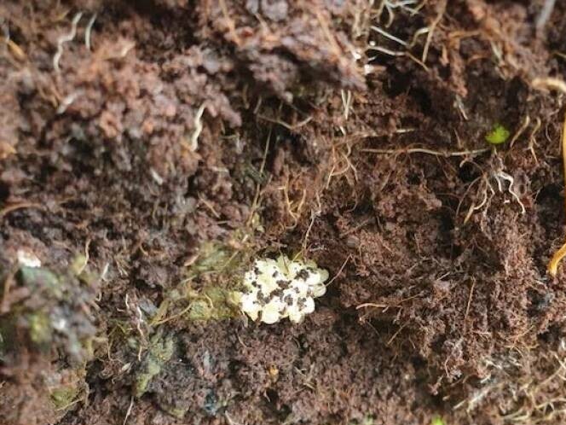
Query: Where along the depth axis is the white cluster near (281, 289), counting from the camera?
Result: Its depth is about 17.9 centimeters.
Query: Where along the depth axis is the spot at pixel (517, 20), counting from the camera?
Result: Its depth is about 14.5 centimeters.
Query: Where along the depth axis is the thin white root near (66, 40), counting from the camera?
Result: Its depth is about 14.1 centimeters.
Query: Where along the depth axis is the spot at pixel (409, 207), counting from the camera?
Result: Its depth is about 17.2 centimeters.
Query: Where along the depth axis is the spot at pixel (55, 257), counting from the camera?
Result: Its depth is about 15.3 centimeters.
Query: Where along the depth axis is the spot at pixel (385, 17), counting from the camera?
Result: Its depth is about 15.2 centimeters.
